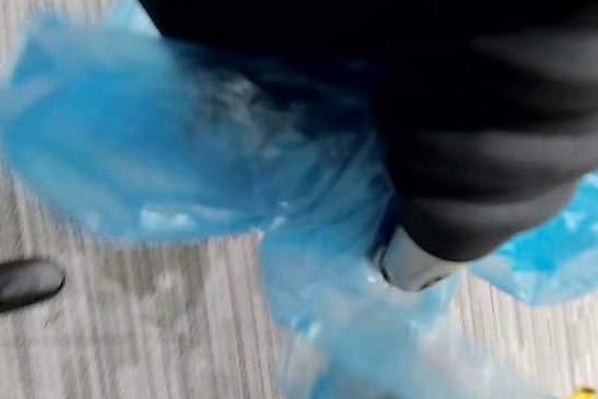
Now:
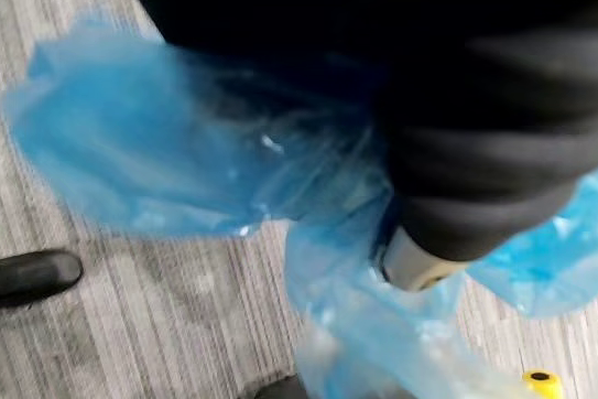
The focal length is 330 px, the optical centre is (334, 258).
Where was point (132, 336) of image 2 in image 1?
[238, 321]
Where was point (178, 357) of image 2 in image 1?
[271, 344]
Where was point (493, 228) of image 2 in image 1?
on the gripper
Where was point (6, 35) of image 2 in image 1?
hidden
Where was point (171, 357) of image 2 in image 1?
[265, 343]
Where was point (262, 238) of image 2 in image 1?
hidden
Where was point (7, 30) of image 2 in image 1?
hidden
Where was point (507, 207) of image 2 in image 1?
on the gripper
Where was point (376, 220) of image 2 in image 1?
on the gripper
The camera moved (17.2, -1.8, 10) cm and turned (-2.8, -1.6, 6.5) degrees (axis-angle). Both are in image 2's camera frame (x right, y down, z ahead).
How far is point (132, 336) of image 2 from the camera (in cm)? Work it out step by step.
Match in image 1: (238, 321)
Lens distortion: small
With the camera's turn undone = (238, 321) rotated by (2.8, 1.6, -6.5) degrees = (255, 314)
Disparity in x = 255 − 132 = 123 px
Pixels from centre = 255 − 334 = -79 px
Depth = (focal length × move right − pixels from centre × move ahead) / disparity = (330 × 17.2 − (-79) × 10) / 123 = (5676 − (-790)) / 123 = 6466 / 123 = 52.6 cm
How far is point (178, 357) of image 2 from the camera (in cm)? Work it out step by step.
Match in image 1: (271, 344)
Lens distortion: small
With the camera's turn undone = (271, 344) rotated by (2.8, 1.6, -6.5) degrees = (290, 333)
Disparity in x = 290 − 178 = 112 px
Pixels from centre = 290 − 334 = -44 px
Depth = (focal length × move right − pixels from centre × move ahead) / disparity = (330 × 17.2 − (-44) × 10) / 112 = (5676 − (-440)) / 112 = 6116 / 112 = 54.6 cm
